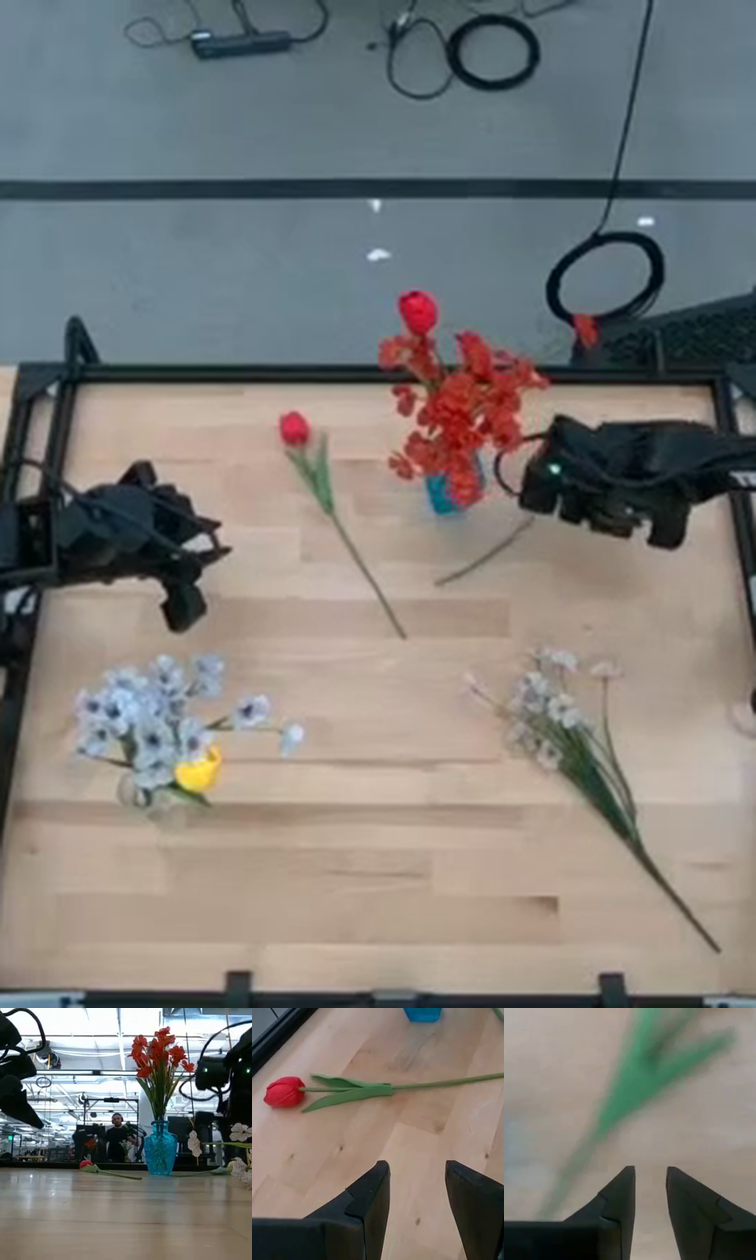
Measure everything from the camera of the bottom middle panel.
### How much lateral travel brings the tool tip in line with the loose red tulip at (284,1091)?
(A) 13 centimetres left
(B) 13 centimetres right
A

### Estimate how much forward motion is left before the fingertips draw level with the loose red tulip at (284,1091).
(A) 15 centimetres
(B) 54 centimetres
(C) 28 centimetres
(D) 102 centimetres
A

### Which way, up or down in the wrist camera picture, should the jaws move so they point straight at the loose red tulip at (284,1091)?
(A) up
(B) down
A

